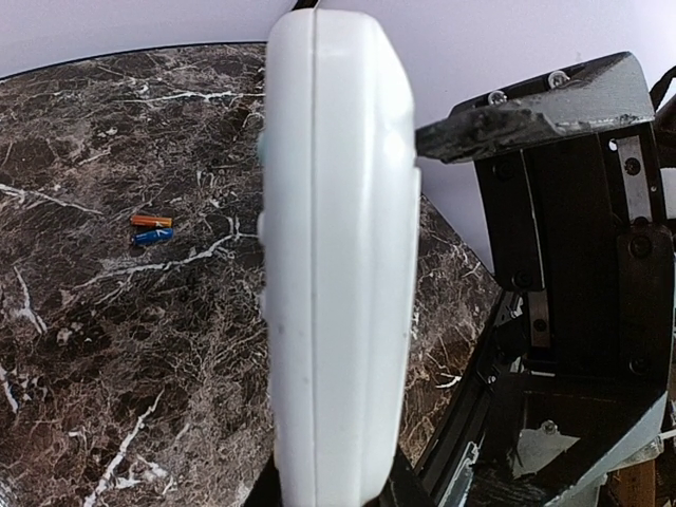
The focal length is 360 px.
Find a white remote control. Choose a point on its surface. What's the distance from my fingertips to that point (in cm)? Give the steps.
Where the fingertips would meet: pixel (337, 447), depth: about 9.2 cm
White remote control: pixel (339, 222), depth: about 4.1 cm
Ahead = object depth - fingertip depth = 4.1 - 9.2 = -5.1 cm
Right of the fingertips: about -0.1 cm
Down from the fingertips: about -5.8 cm
Straight-line distance = sqrt(ahead^2 + right^2 + down^2) = sqrt((-5.1)^2 + (-0.1)^2 + (-5.8)^2) = 7.7 cm
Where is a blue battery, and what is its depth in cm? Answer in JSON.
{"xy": [161, 235], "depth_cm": 33.8}
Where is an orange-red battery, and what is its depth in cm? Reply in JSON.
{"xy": [139, 221], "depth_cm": 33.2}
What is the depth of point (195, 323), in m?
0.319
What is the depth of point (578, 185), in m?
0.095
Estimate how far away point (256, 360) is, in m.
0.332
